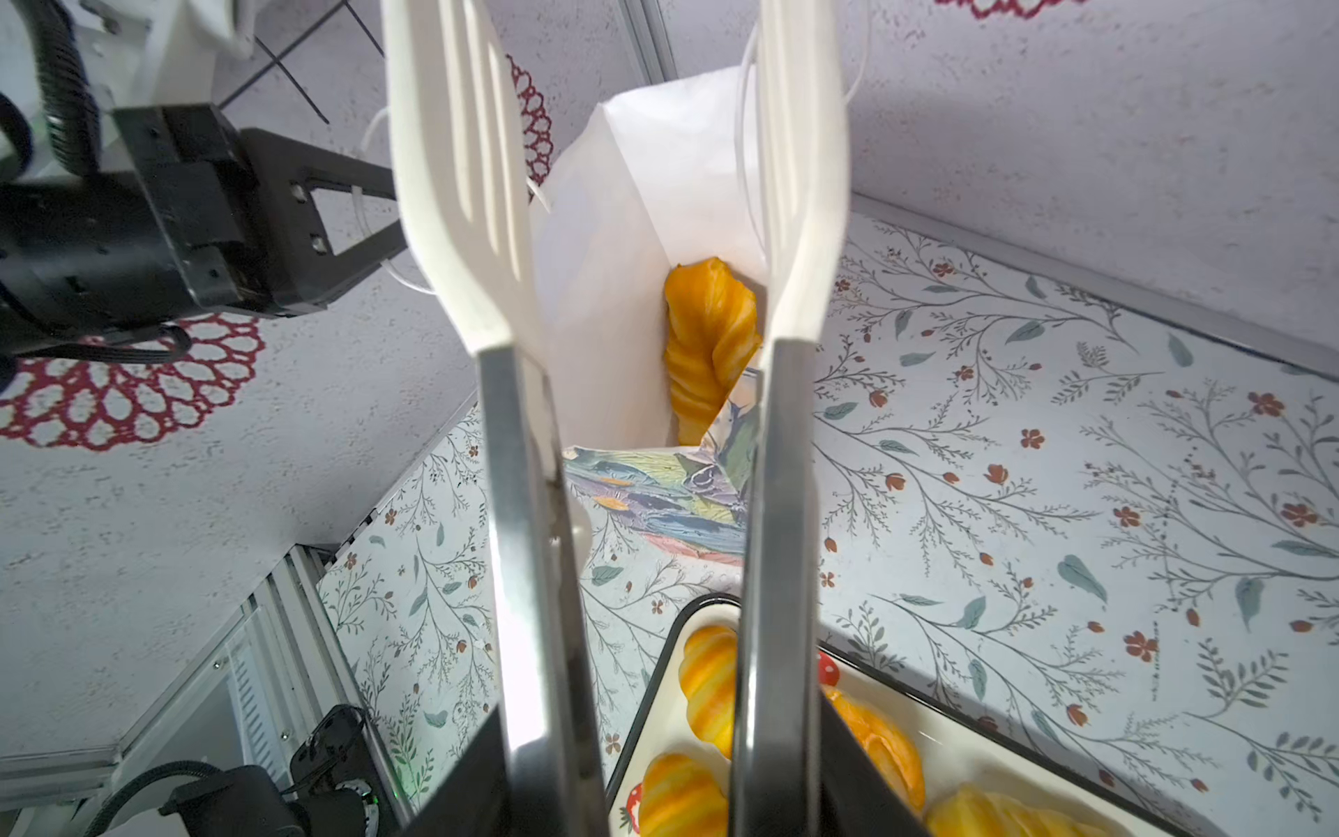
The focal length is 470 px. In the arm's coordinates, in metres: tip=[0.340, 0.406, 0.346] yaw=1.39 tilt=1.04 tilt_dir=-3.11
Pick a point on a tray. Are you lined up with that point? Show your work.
Tray: at (964, 754)
Going straight down, the gripper lands at: (659, 675)
Gap right in the picture ≈ 0.099 m
Gap up in the picture ≈ -0.033 m
Picture right, in the arm's axes = (cos(yaw), sin(yaw)) = (cos(1.39), sin(1.39)) = (0.180, 0.984)
Picture up, in the arm's axes = (-sin(yaw), cos(yaw)) = (-0.984, 0.180)
Move = gap right × picture right + gap up × picture up = 0.099 × (0.180, 0.984) + (-0.033) × (-0.984, 0.180) = (0.050, 0.091) m
New position = tip + move = (0.340, 0.406) + (0.050, 0.091) = (0.390, 0.497) m
Distance to move = √(0.050² + 0.091²) = 0.104 m
Lined up (within 0.02 m)? 0.104 ≥ 0.02, so no
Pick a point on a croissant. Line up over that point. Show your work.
Croissant: at (713, 341)
Going straight down, the gripper lands at: (659, 675)
Gap right in the picture ≈ -0.025 m, ignoring height (the point only appears right of the landing spot because of the viewpoint)
Gap up in the picture ≈ 0.238 m
Picture right, in the arm's axes = (cos(yaw), sin(yaw)) = (cos(1.39), sin(1.39)) = (0.180, 0.984)
Picture up, in the arm's axes = (-sin(yaw), cos(yaw)) = (-0.984, 0.180)
Move = gap right × picture right + gap up × picture up = -0.025 × (0.180, 0.984) + 0.238 × (-0.984, 0.180) = (-0.239, 0.018) m
New position = tip + move = (0.340, 0.406) + (-0.239, 0.018) = (0.101, 0.424) m
Distance to move = √((-0.239)² + 0.018²) = 0.240 m
Lined up to begin with (within 0.02 m)? 0.240 ≥ 0.02, so no
